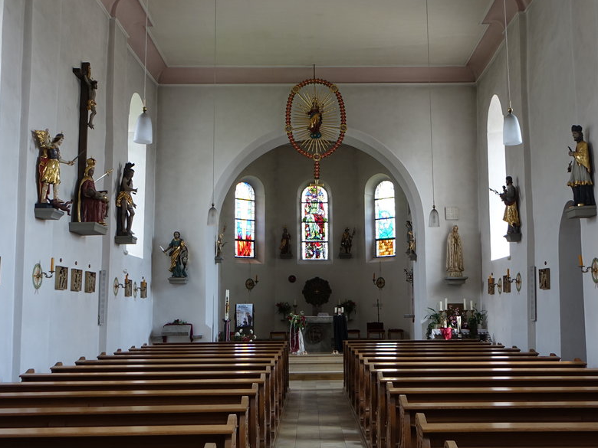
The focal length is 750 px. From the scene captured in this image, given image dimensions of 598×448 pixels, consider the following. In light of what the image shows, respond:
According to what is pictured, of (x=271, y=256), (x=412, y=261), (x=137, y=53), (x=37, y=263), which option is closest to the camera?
(x=37, y=263)

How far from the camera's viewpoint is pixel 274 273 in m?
22.1

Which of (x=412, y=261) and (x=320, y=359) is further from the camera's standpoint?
(x=412, y=261)

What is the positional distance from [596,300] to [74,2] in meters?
7.91

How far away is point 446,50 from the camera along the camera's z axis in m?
14.5

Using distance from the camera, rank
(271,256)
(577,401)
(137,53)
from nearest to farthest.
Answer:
(577,401) → (137,53) → (271,256)

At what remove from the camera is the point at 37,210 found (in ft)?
27.5

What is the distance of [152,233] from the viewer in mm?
15179

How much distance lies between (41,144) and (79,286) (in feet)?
8.02

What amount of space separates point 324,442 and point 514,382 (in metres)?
2.20

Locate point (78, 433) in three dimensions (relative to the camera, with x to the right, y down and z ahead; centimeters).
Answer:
(-107, 102, 369)

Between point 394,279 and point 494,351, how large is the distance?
1166 cm

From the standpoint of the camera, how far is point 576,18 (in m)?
9.20

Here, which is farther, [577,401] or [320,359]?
[320,359]

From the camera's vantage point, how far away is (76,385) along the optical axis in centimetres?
597

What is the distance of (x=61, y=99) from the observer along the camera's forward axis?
974 cm

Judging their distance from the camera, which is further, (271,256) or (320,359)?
(271,256)

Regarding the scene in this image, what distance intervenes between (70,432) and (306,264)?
60.8 ft

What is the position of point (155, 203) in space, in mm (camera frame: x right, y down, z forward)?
(-2936, -428, 15345)

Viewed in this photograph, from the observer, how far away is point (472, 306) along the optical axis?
590 inches

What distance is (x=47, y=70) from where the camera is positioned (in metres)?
8.89

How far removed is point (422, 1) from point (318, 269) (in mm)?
11298

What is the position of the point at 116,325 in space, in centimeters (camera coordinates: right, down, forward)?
(-293, 164, 1216)
